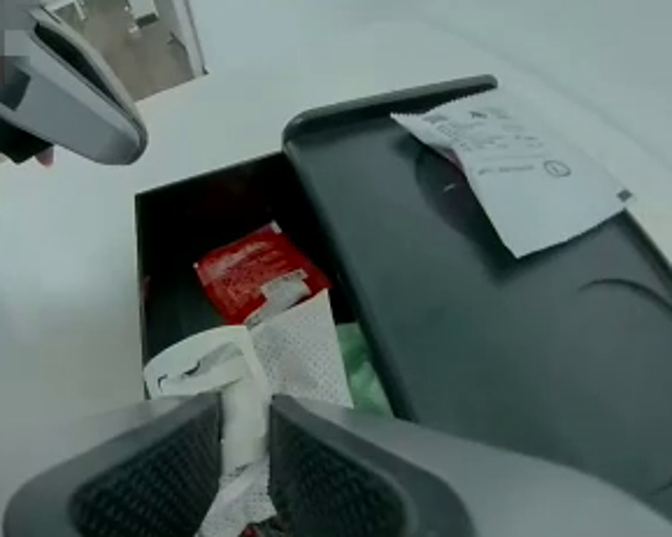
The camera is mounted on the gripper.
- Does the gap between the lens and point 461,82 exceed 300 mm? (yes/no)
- No
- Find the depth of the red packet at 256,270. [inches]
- The camera is 7.7 in from the red packet at 256,270.
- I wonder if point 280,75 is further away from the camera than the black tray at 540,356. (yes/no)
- Yes
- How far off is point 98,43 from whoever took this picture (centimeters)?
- It's 243.7 cm away.
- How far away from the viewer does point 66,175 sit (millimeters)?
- The camera is 266 mm from point 66,175.
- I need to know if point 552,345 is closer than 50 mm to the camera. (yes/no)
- No
